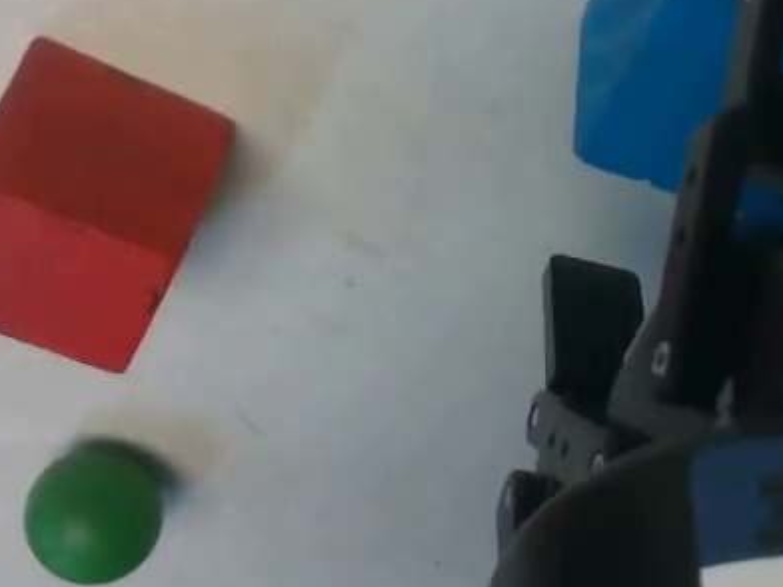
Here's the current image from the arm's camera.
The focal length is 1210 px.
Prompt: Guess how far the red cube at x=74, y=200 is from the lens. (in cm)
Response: The camera is 26.4 cm from the red cube at x=74, y=200.

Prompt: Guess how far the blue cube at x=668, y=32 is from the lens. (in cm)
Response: The camera is 21.4 cm from the blue cube at x=668, y=32.

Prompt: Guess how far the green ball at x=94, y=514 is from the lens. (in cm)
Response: The camera is 38.5 cm from the green ball at x=94, y=514.

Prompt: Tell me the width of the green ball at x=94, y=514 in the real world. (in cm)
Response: Approximately 4.2 cm.

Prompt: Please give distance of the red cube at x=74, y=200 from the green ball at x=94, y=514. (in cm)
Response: 15.7 cm

